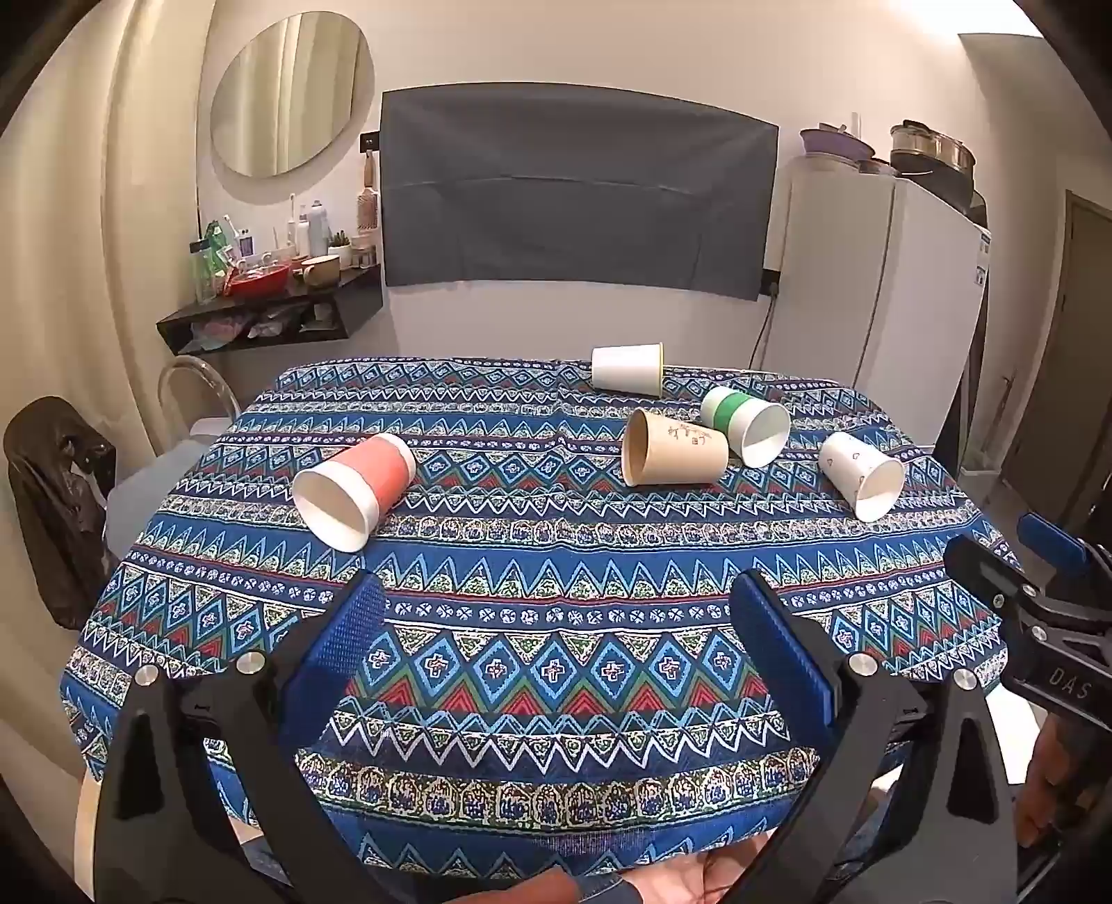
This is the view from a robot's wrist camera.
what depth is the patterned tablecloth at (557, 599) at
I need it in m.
0.28 m

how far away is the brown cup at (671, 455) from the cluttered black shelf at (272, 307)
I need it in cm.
107 cm

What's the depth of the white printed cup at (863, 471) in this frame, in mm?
339 mm

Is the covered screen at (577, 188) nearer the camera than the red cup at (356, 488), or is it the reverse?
the red cup

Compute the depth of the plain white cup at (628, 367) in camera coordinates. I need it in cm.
53 cm

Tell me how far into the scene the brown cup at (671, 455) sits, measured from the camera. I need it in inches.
14 in

